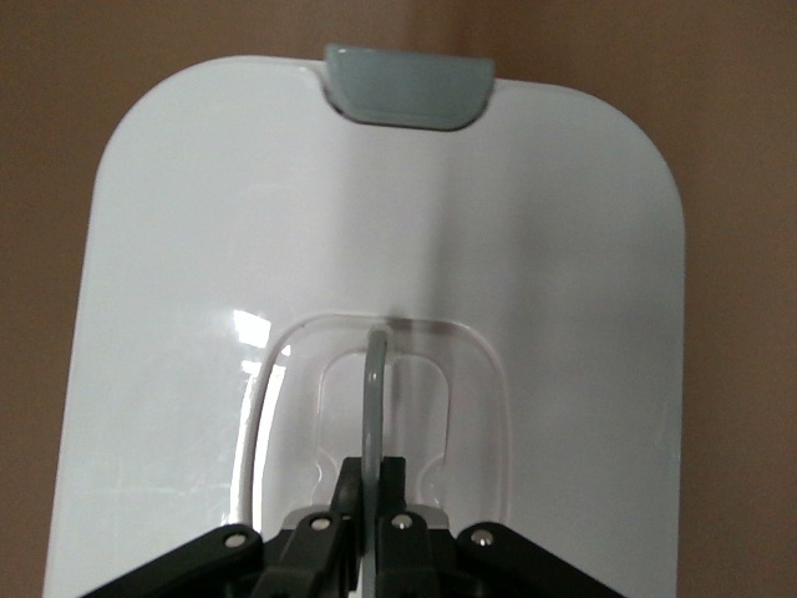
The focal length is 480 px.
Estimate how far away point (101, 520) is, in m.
0.20
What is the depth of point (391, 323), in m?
0.22
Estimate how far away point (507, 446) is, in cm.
21.1
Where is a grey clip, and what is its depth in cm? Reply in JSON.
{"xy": [389, 87], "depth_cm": 22.1}
